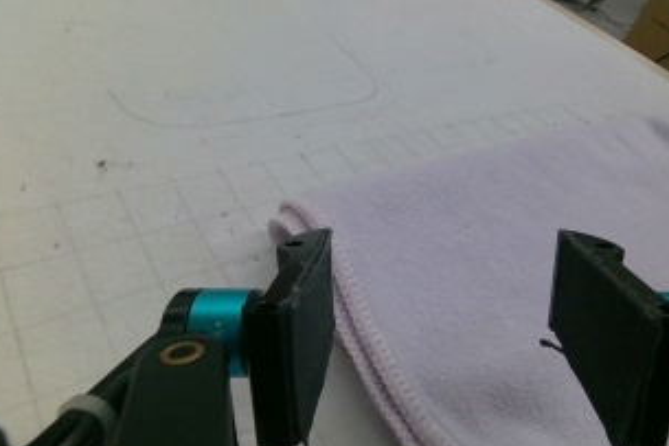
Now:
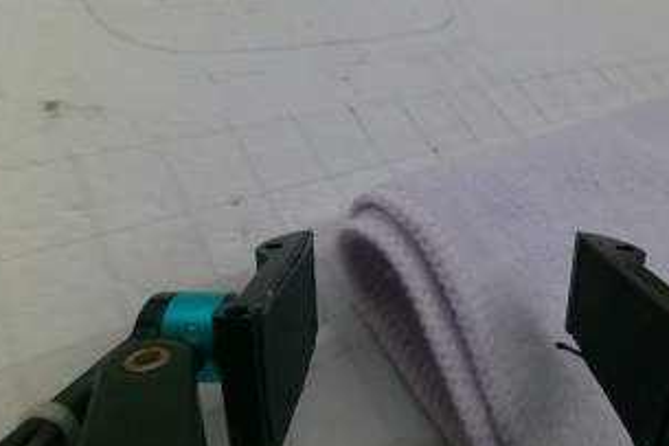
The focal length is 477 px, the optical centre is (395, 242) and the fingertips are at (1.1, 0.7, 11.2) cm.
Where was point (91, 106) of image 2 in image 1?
[126, 162]
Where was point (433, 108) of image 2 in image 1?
[361, 151]
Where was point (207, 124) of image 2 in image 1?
[202, 169]
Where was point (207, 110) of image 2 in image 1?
[202, 161]
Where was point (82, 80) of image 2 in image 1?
[119, 147]
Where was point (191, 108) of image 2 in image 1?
[192, 160]
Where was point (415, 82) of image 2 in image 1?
[348, 135]
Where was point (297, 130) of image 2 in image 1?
[264, 170]
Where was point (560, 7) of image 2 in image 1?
[463, 77]
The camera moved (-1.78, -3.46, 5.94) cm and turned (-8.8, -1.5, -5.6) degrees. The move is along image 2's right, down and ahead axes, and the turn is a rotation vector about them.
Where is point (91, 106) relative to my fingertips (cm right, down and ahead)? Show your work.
Match in image 1: (126, 162)
Lens distortion: small
Without the rotation = (126, 162) rotated by (8.8, 1.5, 5.6) degrees = (144, 59)
Disparity in x = 144 − 91 = 53 px
Pixels from centre = 144 − 395 = -251 px
Depth = (focal length × move right − pixels from centre × move ahead) ÷ disparity = (477 × (-1.78) − (-251) × 5.94) ÷ 53 = (-849.06 − (-1490.94)) ÷ 53 = 641.88 ÷ 53 = 12.1 cm
Right of the camera = (x − centre x) × depth ÷ focal length = (91 − 395) × 12.1 ÷ 477 = -7.7 cm
Down from the camera = (y − centre y) × depth ÷ focal length = (106 − 242) × 12.1 ÷ 477 = -3.4 cm
From the fingertips = (right, down, depth) − fingertips = (-7.7, -3.4, 12.1) − (1.1, 0.7, 11.2) = (-8.8, -4.1, 0.9) cm
Would the fingertips close on that exact spot? no
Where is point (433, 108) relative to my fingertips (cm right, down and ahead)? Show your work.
Match in image 1: (361, 151)
Lens distortion: small
Without the rotation = (361, 151) rotated by (8.8, 1.5, 5.6) degrees = (385, 70)
Disparity in x = 385 − 433 = -48 px
Pixels from centre = 385 − 395 = -10 px
Depth = (focal length × move right − pixels from centre × move ahead) ÷ disparity = (477 × (-1.78) − (-10) × 5.94) ÷ (-48) = (-849.06 − (-59.4)) ÷ (-48) = -789.66 ÷ (-48) = 16.5 cm
Right of the camera = (x − centre x) × depth ÷ focal length = (433 − 395) × 16.5 ÷ 477 = 1.3 cm
Down from the camera = (y − centre y) × depth ÷ focal length = (108 − 242) × 16.5 ÷ 477 = -4.6 cm
From the fingertips = (right, down, depth) − fingertips = (1.3, -4.6, 16.5) − (1.1, 0.7, 11.2) = (0.2, -5.3, 5.3) cm
Would the fingertips close on that exact spot? no
